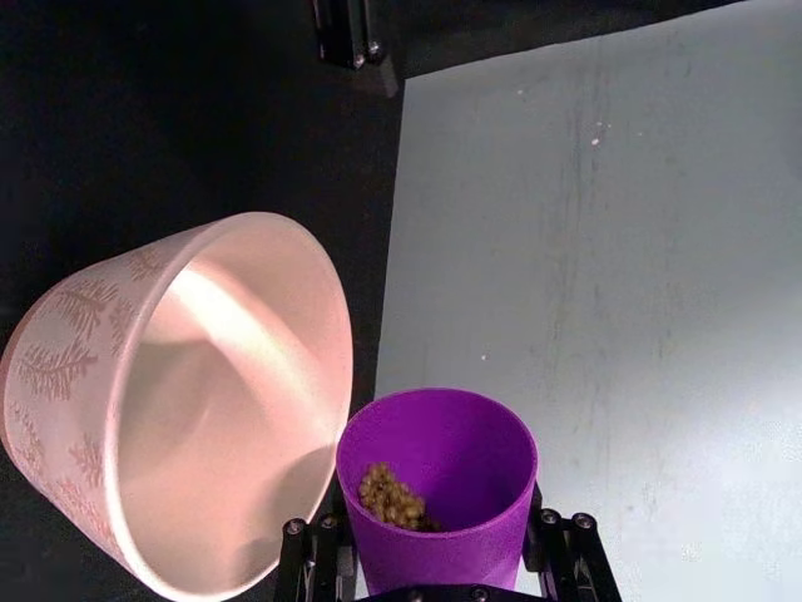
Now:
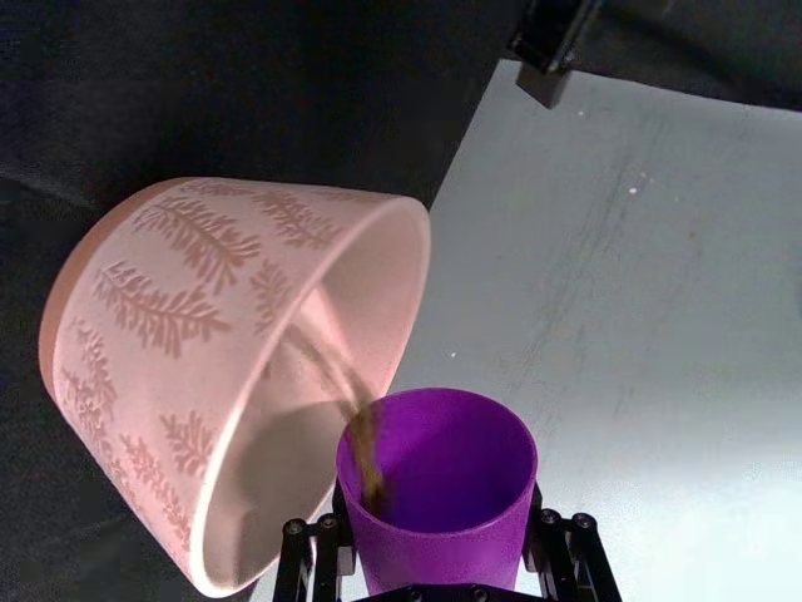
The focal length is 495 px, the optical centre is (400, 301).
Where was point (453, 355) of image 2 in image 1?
[484, 355]
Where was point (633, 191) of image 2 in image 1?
[595, 142]
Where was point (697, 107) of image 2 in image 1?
[626, 42]
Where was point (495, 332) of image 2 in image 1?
[514, 322]
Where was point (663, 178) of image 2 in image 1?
[619, 119]
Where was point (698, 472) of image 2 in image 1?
[769, 388]
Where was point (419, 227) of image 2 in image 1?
[292, 235]
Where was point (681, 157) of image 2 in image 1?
[629, 93]
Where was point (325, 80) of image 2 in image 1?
[207, 149]
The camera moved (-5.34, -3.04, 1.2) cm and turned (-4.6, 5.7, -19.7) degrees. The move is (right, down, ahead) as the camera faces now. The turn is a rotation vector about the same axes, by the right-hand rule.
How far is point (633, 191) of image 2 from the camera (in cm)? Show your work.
Same point in image 1: (595, 142)
Lens distortion: small
With the camera's turn undone = (595, 142) rotated by (4.6, -5.7, 19.7) degrees = (592, 171)
Parallax in x = 592 - 633 = -41 px
Pixels from centre = 592 - 400 = 192 px
Depth = (focal length * move right - pixels from centre * move ahead) / parallax = (495 * (-5.34) - 192 * 1.2) / (-41) = (-2643.3 - 230.4) / (-41) = -2873.7 / (-41) = 70.1 cm
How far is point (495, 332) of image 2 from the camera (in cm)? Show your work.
Same point in image 1: (514, 322)
Lens distortion: small
With the camera's turn undone = (514, 322) rotated by (4.6, -5.7, 19.7) degrees = (457, 311)
Parallax in x = 457 - 495 = -38 px
Pixels from centre = 457 - 400 = 57 px
Depth = (focal length * move right - pixels from centre * move ahead) / parallax = (495 * (-5.34) - 57 * 1.2) / (-38) = (-2643.3 - 68.4) / (-38) = -2711.7 / (-38) = 71.4 cm
